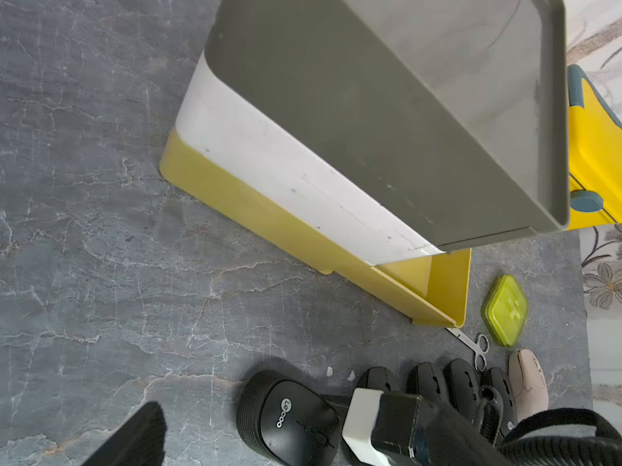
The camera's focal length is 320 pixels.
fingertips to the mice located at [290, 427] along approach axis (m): 0.107
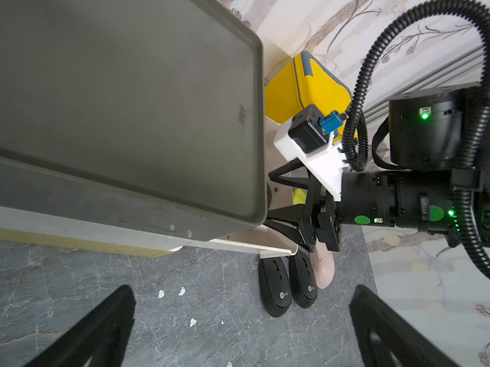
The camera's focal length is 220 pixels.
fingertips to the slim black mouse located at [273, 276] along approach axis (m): 0.212
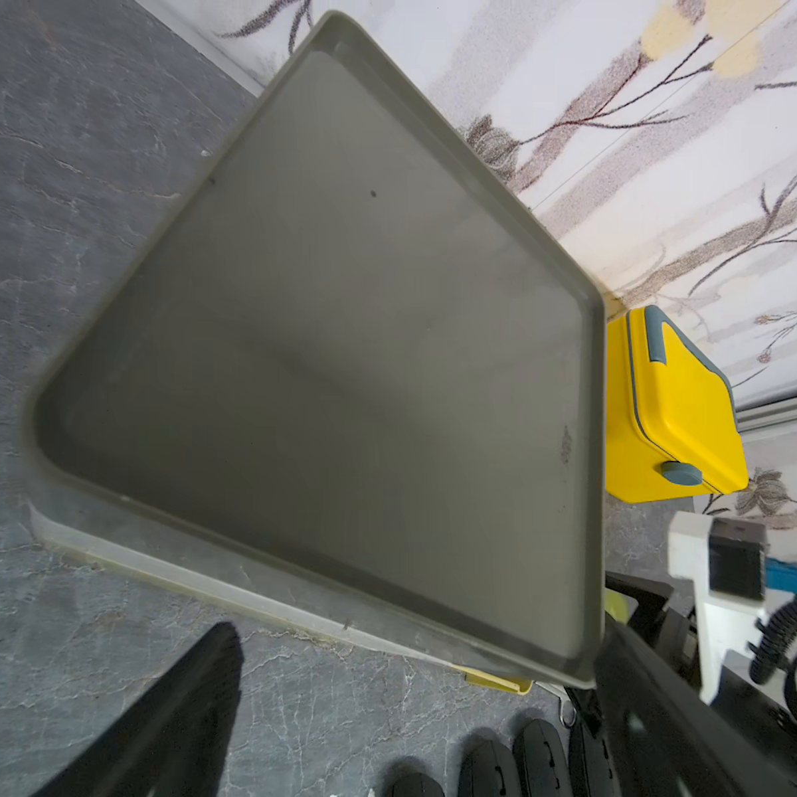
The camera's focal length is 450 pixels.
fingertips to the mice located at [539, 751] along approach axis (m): 0.155
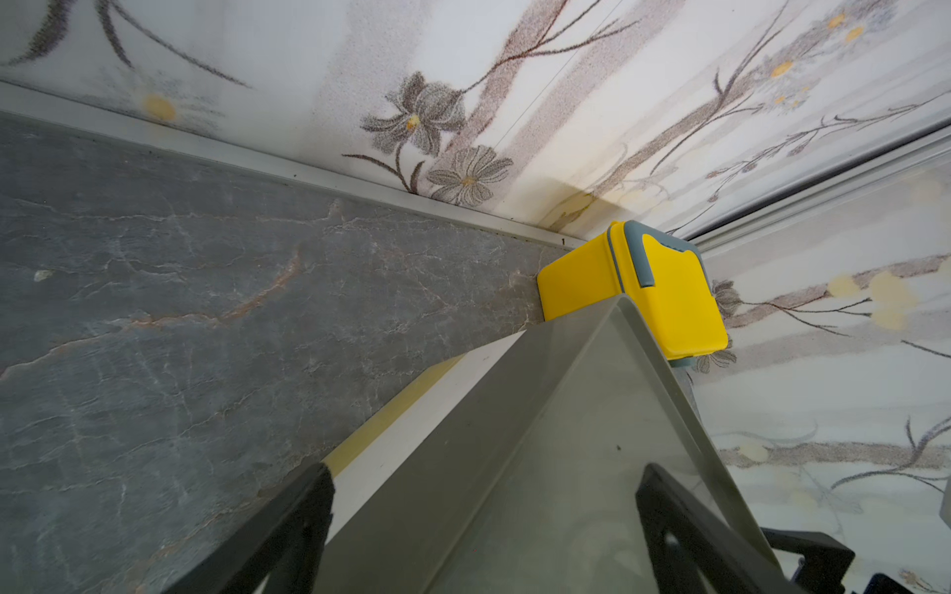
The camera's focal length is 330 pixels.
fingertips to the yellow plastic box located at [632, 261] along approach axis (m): 0.281
